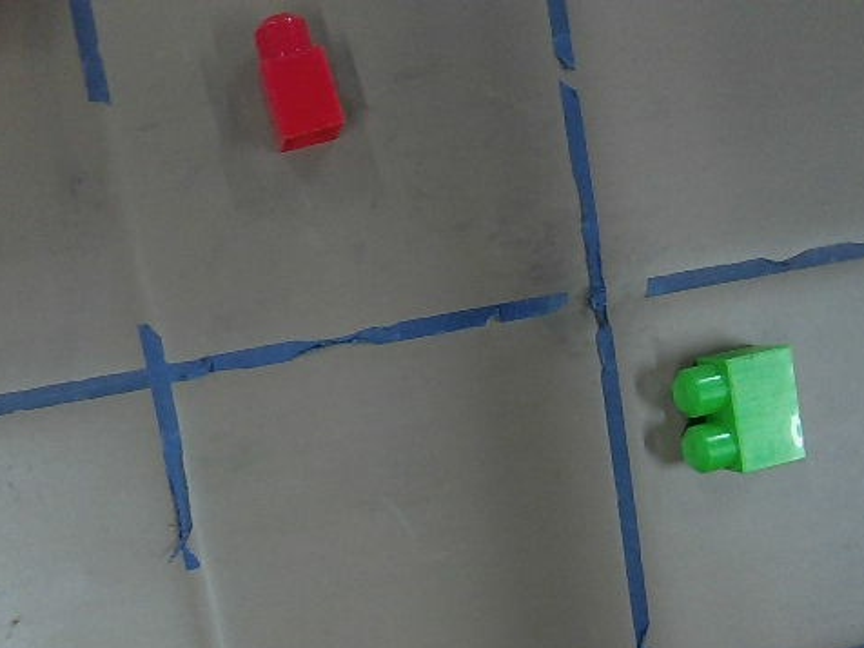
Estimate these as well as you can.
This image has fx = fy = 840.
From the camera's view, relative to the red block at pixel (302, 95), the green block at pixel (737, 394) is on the right.
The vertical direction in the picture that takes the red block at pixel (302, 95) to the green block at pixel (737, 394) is down.
